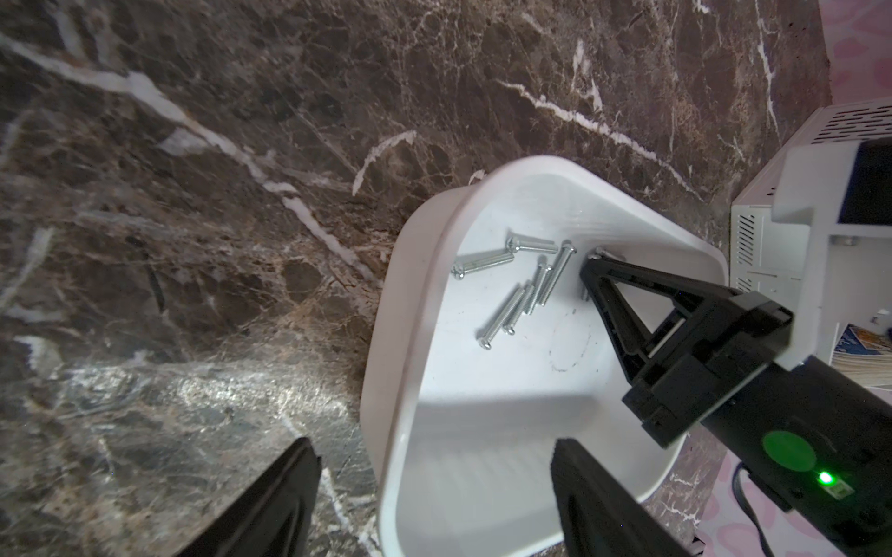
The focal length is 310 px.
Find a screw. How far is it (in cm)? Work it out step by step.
Position in the image: (484, 339)
Edges: (481, 346), (520, 287)
Apparent size = √((520 − 481)² + (346 − 287)²) = 71 px
Real size ≈ 4.3 cm
Depth = focal length × real size / apparent size = 310 × 4.3 / 71 = 18.8 cm
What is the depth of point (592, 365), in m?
0.263
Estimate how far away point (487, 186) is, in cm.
9.6
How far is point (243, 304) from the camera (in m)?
0.127
